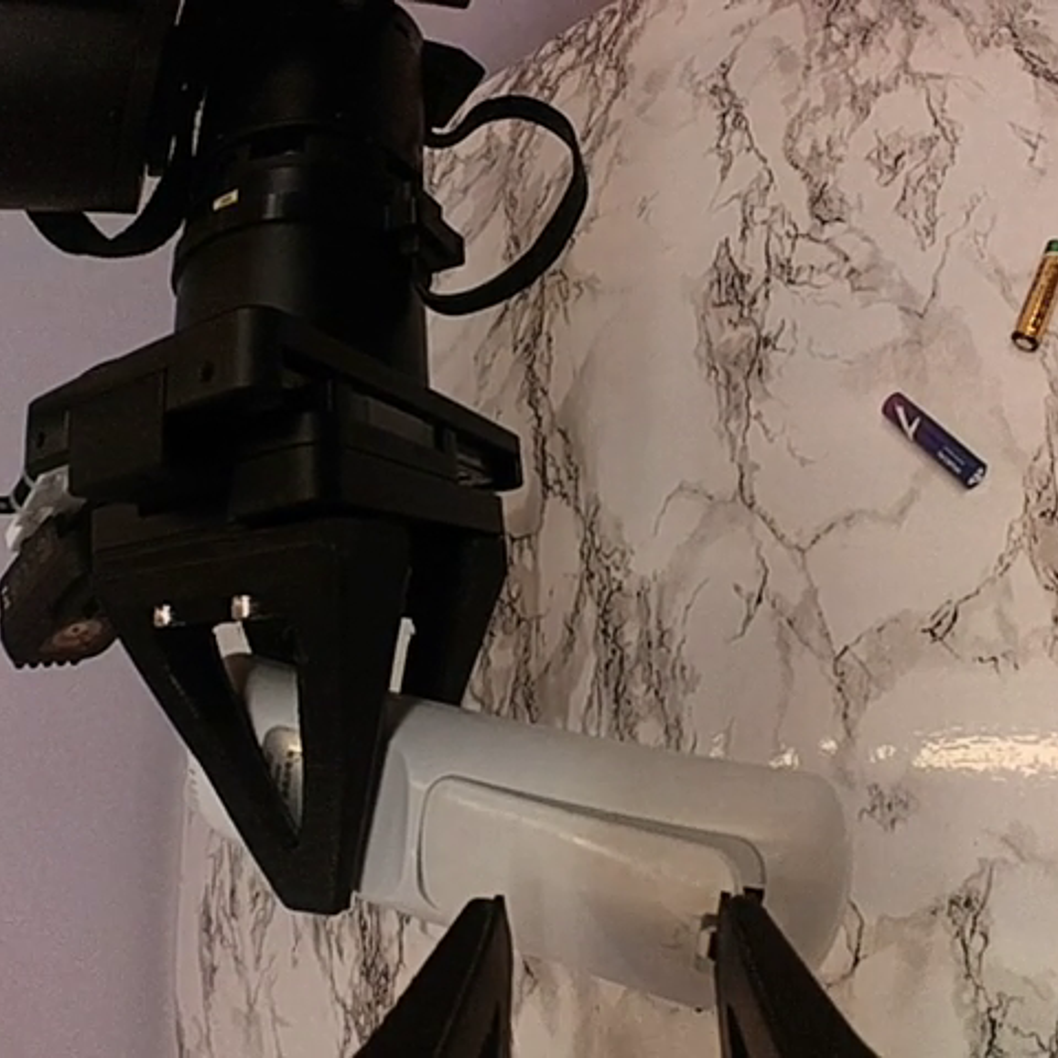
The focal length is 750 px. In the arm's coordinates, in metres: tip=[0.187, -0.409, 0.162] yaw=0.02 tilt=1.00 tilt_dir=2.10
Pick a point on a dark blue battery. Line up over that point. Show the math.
Dark blue battery: at (915, 424)
Spot straight below the gripper: (690, 917)
Offset right in the image ~ 0.027 m
Offset up in the image ~ 0.140 m
Image right, in the arm's axes = (cos(yaw), sin(yaw)) = (cos(0.02), sin(0.02)) = (1.000, 0.020)
Image up, in the arm's axes = (-sin(yaw), cos(yaw)) = (-0.020, 1.000)
Move = offset right * image right + offset up * image up = 0.027 * (1.000, 0.020) + 0.140 * (-0.020, 1.000) = (0.024, 0.141) m
Goal = tip + move = (0.187, -0.409) + (0.024, 0.141) = (0.211, -0.268) m
Length of the move = sqrt(0.024**2 + 0.141**2) = 0.143 m
Lined up before moving (within 0.02 m)? 0.143 >= 0.02, so no
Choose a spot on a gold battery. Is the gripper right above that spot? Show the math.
Gold battery: at (1043, 296)
Spot straight below the gripper: (690, 917)
Offset right in the image ~ 0.083 m
Offset up in the image ~ 0.172 m
Image right, in the arm's axes = (cos(yaw), sin(yaw)) = (cos(0.02), sin(0.02)) = (1.000, 0.020)
Image up, in the arm's axes = (-sin(yaw), cos(yaw)) = (-0.020, 1.000)
Move = offset right * image right + offset up * image up = 0.083 * (1.000, 0.020) + 0.172 * (-0.020, 1.000) = (0.080, 0.174) m
Goal = tip + move = (0.187, -0.409) + (0.080, 0.174) = (0.267, -0.235) m
Length of the move = sqrt(0.080**2 + 0.174**2) = 0.192 m
Lined up (within 0.02 m)? 0.192 >= 0.02, so no
